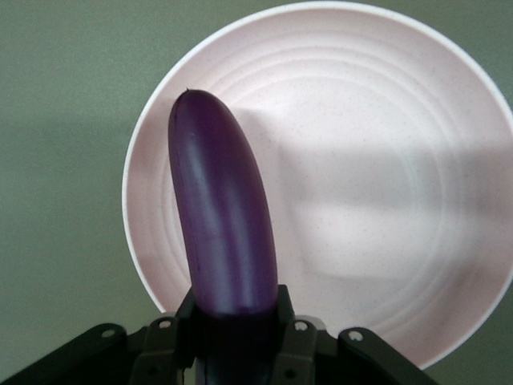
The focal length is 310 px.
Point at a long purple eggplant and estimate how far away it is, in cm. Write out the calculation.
Position in the image: (223, 212)
Opposite edges: (184, 241), (271, 231)
Apparent size = sqrt((271 - 184)^2 + (241 - 231)^2) = 88 px
Actual size ≈ 3.5 cm
Depth = focal length * actual size / apparent size = 310 * 3.5 / 88 = 12.3 cm
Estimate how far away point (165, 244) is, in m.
0.18
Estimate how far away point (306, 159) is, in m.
0.17
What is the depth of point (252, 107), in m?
0.17
